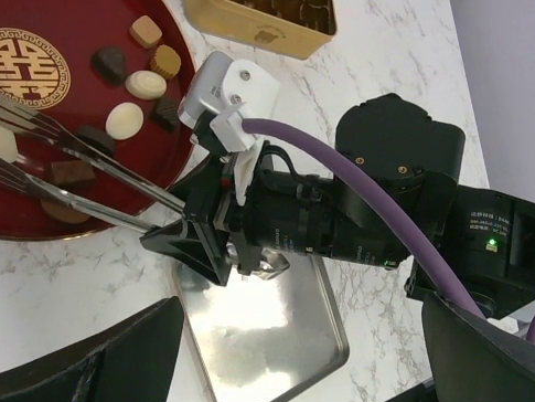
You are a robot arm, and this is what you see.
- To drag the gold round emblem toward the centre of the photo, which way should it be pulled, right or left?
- Right.
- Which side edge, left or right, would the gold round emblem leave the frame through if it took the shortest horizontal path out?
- Left.
